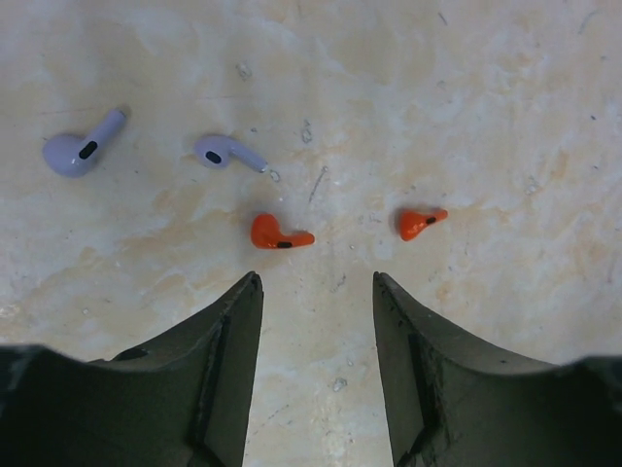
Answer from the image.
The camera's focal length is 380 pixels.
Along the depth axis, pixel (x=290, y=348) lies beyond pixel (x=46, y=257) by 0.053 m.
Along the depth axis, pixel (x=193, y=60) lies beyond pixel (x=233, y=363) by 0.055 m.
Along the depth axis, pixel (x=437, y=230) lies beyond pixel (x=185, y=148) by 0.059 m.
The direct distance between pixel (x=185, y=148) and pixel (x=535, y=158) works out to 0.206 m.
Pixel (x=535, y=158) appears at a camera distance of 0.234 m.
